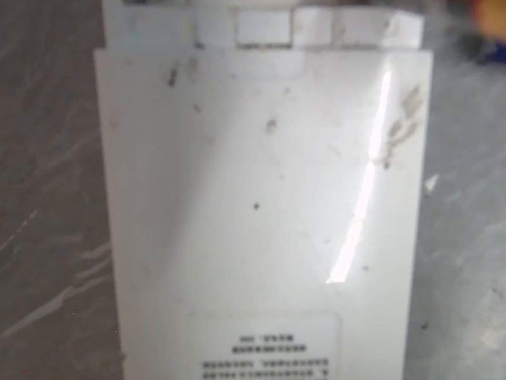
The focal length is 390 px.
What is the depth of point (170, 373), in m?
0.071
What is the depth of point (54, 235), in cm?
10.5
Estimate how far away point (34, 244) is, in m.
0.107
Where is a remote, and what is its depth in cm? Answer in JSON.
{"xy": [263, 231], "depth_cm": 6.6}
